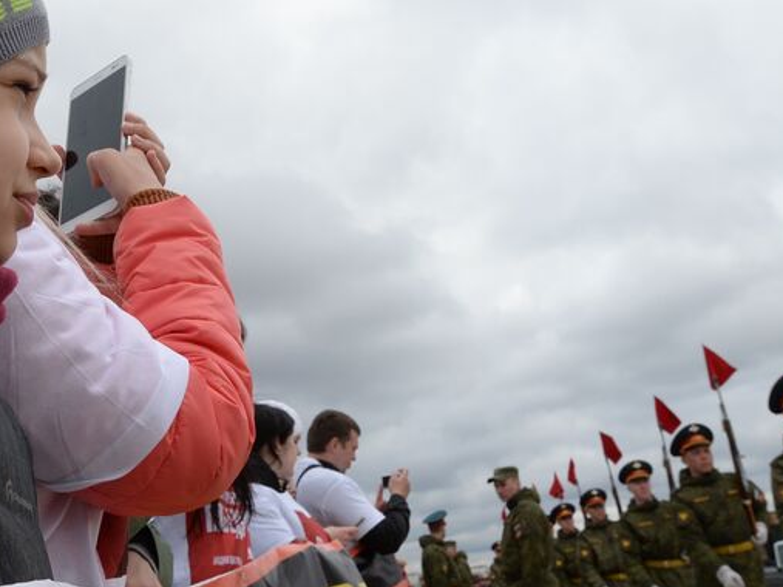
camera depth of the coral pink jacket sleeve	4.8 ft
